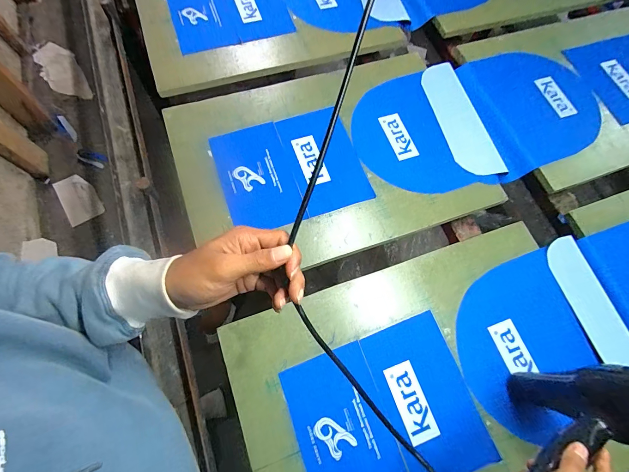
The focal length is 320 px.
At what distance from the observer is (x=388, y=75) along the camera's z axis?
801mm

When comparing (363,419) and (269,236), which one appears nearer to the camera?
(269,236)

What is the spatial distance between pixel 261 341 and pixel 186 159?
41.7 centimetres

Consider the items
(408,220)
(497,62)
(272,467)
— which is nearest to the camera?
(272,467)

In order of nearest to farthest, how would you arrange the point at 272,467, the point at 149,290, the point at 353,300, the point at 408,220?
the point at 149,290, the point at 272,467, the point at 353,300, the point at 408,220

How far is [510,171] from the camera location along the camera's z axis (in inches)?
29.17

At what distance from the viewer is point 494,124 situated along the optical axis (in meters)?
0.782

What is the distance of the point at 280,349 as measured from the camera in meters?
0.558

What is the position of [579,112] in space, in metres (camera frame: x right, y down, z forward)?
(0.649, -0.301, 0.790)

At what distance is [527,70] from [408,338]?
2.501 ft

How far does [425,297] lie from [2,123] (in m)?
1.698

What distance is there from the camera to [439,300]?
23.86 inches

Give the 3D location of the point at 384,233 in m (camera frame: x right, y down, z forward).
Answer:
(0.142, -0.005, 0.652)

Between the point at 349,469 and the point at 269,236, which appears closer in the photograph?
the point at 269,236

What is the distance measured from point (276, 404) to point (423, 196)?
1.635ft

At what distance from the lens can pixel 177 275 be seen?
0.954 ft

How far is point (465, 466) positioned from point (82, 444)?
0.542m

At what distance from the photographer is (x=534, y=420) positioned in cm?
49.9

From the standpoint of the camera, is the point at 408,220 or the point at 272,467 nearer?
the point at 272,467

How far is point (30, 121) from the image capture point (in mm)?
1425

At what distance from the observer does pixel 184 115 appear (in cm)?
71.4

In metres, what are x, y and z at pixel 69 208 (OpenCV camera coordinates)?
(-1.100, -0.125, 1.448)

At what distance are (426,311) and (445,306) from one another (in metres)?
0.040
